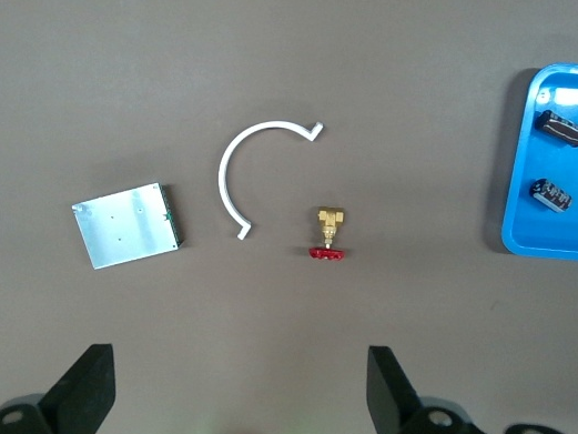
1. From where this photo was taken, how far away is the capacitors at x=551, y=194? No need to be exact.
around 61 centimeters
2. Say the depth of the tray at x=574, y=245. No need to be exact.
around 65 centimeters
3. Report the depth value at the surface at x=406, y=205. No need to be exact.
around 64 centimeters
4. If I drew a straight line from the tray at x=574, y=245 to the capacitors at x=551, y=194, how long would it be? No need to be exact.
around 10 centimeters
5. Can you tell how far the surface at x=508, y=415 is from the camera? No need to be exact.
around 72 centimeters
